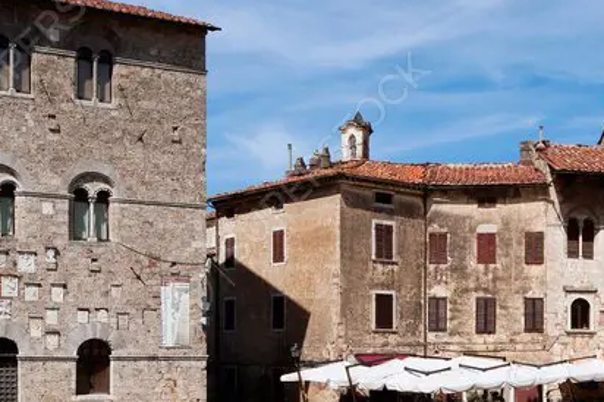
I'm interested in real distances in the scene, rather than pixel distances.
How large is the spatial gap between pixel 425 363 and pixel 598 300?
10661 mm

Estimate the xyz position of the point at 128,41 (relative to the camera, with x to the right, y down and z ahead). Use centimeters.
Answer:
(-461, -428, 2941)

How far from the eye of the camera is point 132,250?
29.1m

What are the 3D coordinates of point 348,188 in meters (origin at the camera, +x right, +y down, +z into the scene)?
(1.64, -0.43, 37.15)

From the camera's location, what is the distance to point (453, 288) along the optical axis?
38619mm

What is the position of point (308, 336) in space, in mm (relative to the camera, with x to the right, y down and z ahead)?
(266, 4834, 37913)

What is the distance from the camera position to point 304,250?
3893 cm

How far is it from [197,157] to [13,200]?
4970 millimetres

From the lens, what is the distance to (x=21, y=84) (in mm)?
28244

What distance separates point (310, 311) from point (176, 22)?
12.8 m

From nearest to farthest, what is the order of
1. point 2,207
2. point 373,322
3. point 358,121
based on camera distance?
point 2,207, point 373,322, point 358,121

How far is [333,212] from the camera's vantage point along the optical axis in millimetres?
37322

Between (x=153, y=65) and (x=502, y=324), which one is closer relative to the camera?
(x=153, y=65)

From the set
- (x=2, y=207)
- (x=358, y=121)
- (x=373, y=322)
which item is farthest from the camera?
(x=358, y=121)

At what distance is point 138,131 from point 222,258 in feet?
52.2

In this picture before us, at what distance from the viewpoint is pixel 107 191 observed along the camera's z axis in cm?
2901

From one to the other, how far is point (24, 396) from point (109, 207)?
5.29m

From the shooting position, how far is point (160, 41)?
29726 millimetres

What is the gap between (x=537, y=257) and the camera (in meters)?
38.3

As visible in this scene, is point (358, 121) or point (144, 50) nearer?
point (144, 50)

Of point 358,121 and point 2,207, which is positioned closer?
point 2,207

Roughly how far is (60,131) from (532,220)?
18.0 metres

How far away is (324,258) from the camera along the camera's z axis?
37611 millimetres
